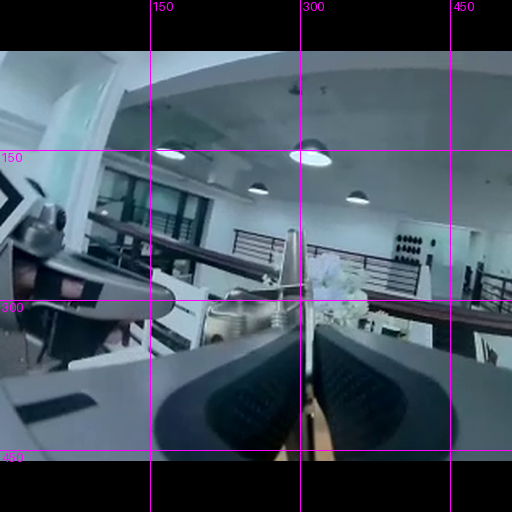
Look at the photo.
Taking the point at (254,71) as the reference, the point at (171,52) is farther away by 0.37 metres.
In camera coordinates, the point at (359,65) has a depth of 0.93 metres.
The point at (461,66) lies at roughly 0.66 metres from the camera.
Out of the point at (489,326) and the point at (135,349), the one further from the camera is the point at (135,349).
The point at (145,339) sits 1.26 metres from the camera.
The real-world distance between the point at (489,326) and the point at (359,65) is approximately 1.35 metres.
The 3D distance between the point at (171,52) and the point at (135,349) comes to 2.17 metres.
